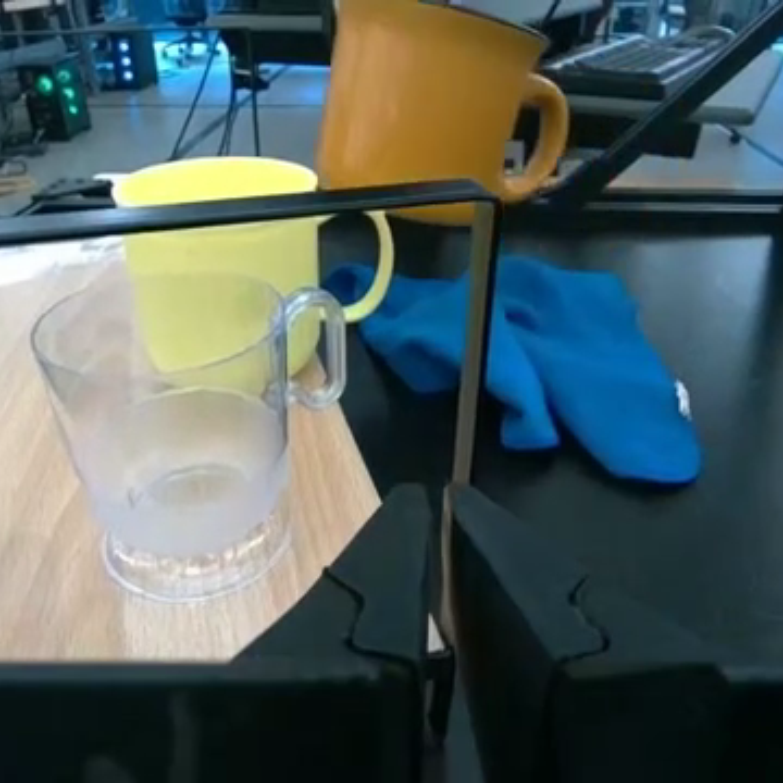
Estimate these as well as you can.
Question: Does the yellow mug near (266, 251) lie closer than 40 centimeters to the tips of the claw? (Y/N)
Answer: Y

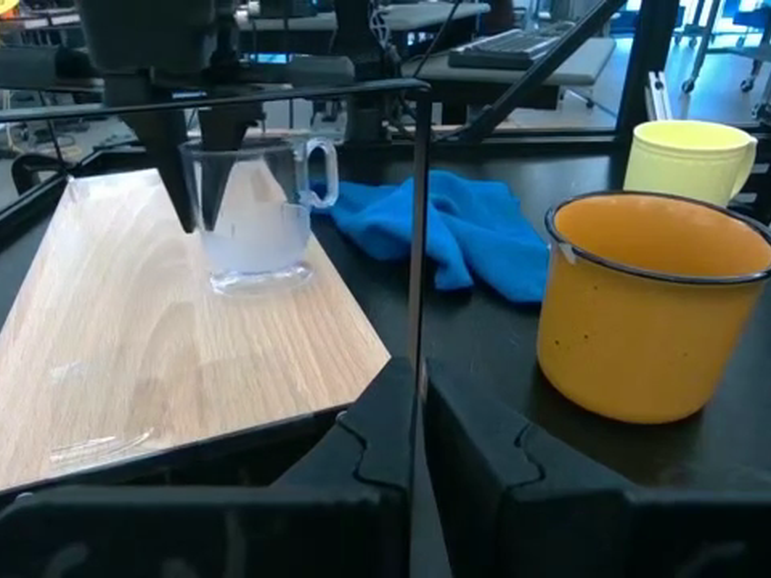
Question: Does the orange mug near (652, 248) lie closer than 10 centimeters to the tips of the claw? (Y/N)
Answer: N

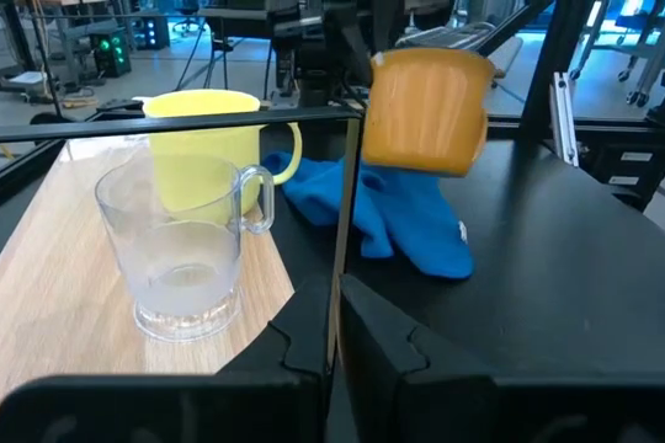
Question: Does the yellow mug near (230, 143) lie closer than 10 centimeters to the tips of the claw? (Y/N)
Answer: N

